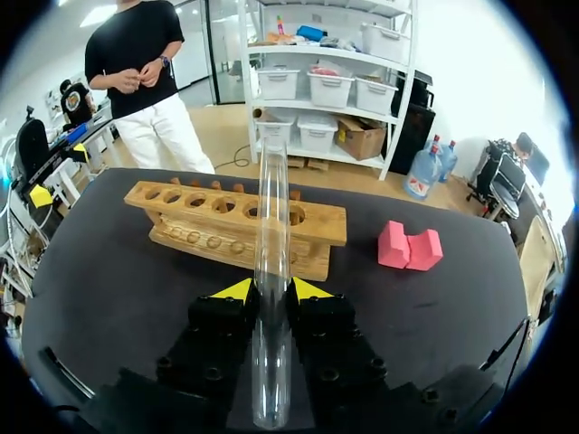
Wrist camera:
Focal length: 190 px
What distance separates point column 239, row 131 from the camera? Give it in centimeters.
about 218.0 cm
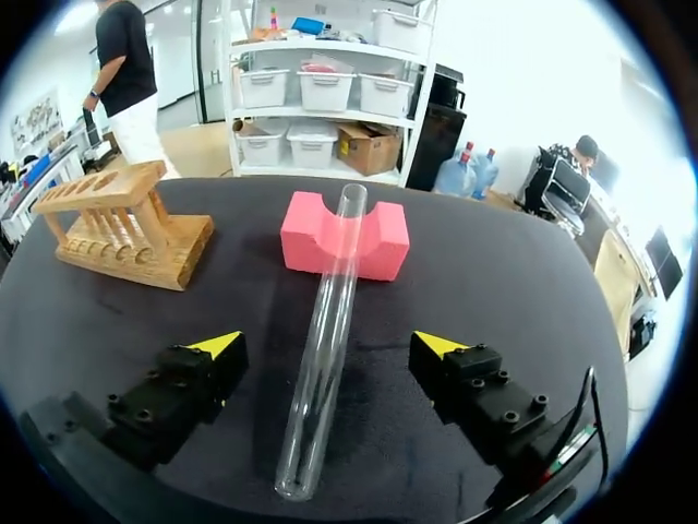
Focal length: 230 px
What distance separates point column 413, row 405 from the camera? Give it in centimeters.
about 10.6 cm
